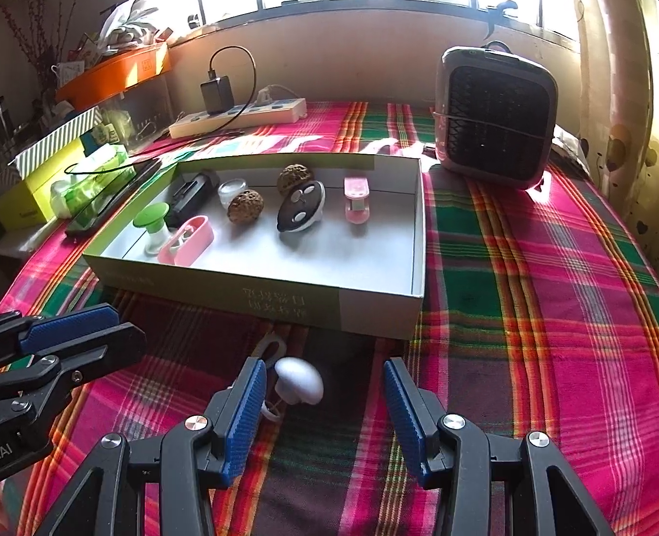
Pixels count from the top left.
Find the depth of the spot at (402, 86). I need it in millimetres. 488
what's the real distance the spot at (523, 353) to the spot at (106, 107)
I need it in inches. 28.6
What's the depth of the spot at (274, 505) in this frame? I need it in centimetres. 9.5
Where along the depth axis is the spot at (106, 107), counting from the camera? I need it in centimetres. 41.3
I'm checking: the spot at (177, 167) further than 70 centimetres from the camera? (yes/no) No
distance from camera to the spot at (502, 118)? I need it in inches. 8.1
